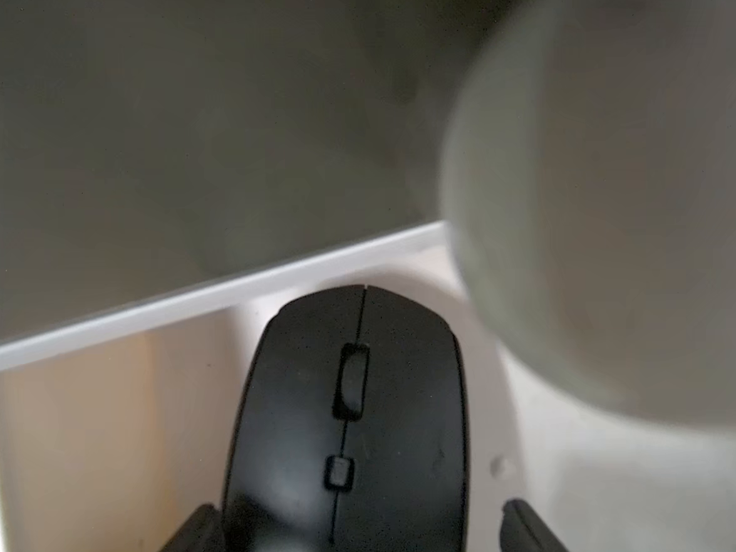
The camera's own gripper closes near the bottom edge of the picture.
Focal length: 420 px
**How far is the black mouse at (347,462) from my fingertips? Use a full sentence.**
The Euclidean distance from the gripper fingertips to the black mouse at (347,462) is 0.7 in.

